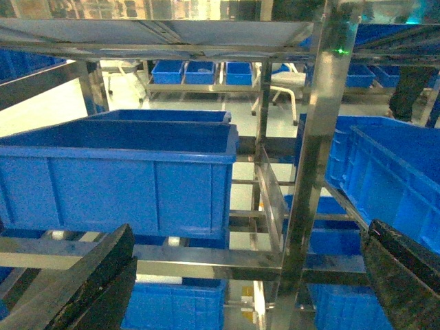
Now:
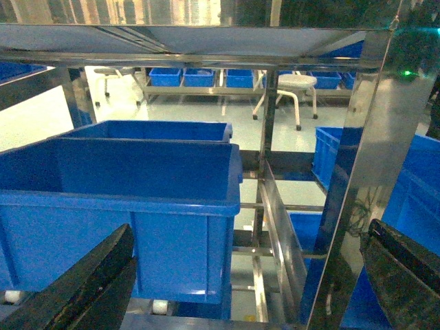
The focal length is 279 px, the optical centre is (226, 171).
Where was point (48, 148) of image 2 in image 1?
[74, 127]
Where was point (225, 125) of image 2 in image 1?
[224, 113]
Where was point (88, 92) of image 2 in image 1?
[102, 85]
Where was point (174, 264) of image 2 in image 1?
[185, 205]
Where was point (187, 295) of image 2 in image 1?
[195, 232]
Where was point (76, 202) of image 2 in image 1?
[112, 153]
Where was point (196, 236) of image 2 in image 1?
[202, 181]
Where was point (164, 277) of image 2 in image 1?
[177, 217]
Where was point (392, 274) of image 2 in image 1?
on the gripper
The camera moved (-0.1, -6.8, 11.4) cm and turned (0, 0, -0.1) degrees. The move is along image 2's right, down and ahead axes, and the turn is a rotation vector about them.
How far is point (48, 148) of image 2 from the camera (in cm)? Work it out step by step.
Match in image 1: (74, 127)
Lens distortion: small
With the camera's turn undone = (74, 127) rotated by (0, 0, 0.1) degrees = (74, 127)
Disparity in x = 74 − 48 = 26 px
Pixels from centre = 74 − 226 = -152 px
Depth = (focal length × move right − pixels from centre × move ahead) ÷ disparity = (279 × (-0.1) − (-152) × 11.4) ÷ 26 = (-27.9 − (-1732.8)) ÷ 26 = 1704.9 ÷ 26 = 65.6 cm
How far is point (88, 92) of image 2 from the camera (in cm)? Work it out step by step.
Match in image 1: (102, 85)
Lens distortion: small
With the camera's turn undone = (102, 85) rotated by (0, 0, 0.1) degrees = (102, 85)
Disparity in x = 102 − 88 = 14 px
Pixels from centre = 102 − 226 = -124 px
Depth = (focal length × move right − pixels from centre × move ahead) ÷ disparity = (279 × (-0.1) − (-124) × 11.4) ÷ 14 = (-27.9 − (-1413.6)) ÷ 14 = 1385.7 ÷ 14 = 99.0 cm
